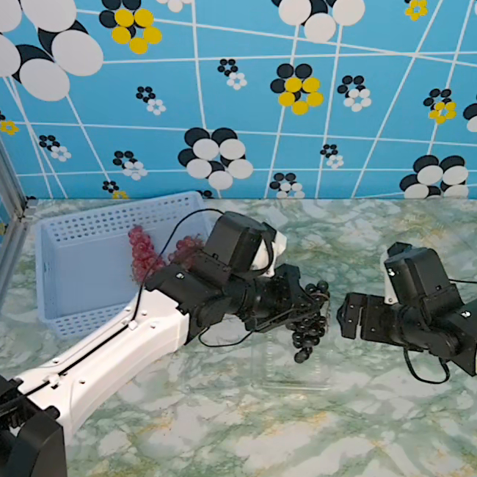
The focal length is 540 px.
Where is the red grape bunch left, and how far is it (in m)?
(139, 241), 1.120 m
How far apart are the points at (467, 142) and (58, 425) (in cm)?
100.4
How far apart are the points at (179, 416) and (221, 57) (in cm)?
64.9
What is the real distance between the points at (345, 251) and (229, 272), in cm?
57.0
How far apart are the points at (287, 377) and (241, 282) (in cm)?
34.8
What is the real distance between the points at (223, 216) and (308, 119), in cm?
54.1
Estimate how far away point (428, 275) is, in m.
0.65
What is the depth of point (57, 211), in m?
1.22
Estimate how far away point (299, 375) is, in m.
0.97
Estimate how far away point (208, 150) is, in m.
1.17
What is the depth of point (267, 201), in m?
1.24
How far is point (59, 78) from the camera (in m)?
1.03
